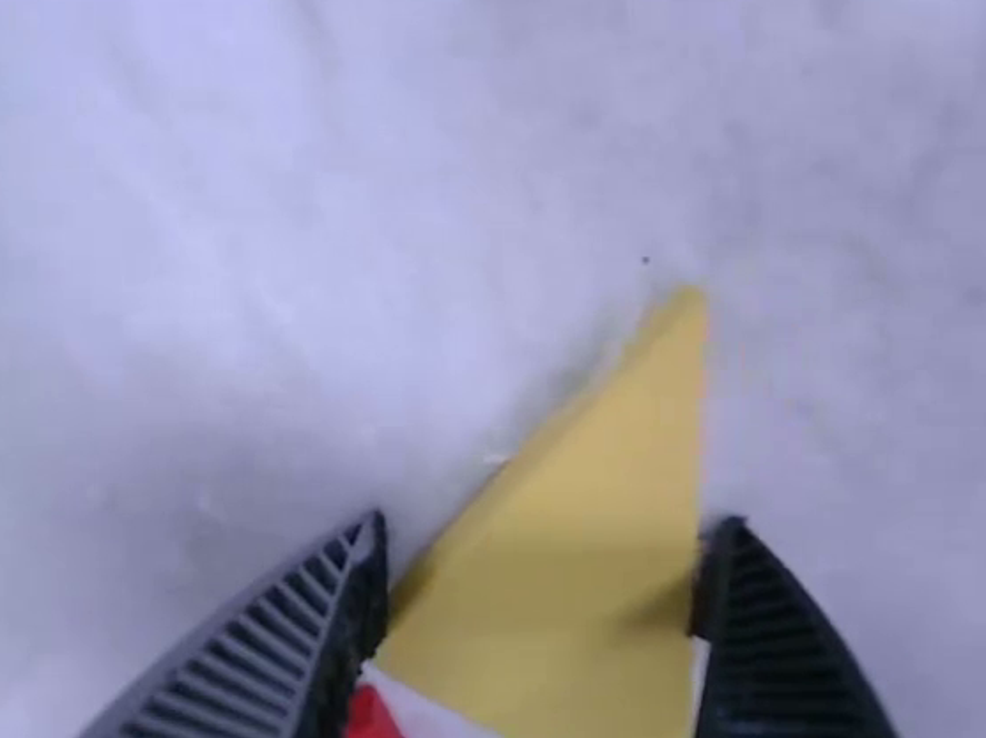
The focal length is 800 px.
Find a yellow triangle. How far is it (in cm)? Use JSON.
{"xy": [537, 623], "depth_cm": 11.9}
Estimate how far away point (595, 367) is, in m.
0.101
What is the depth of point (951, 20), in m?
0.083
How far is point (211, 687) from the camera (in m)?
0.088
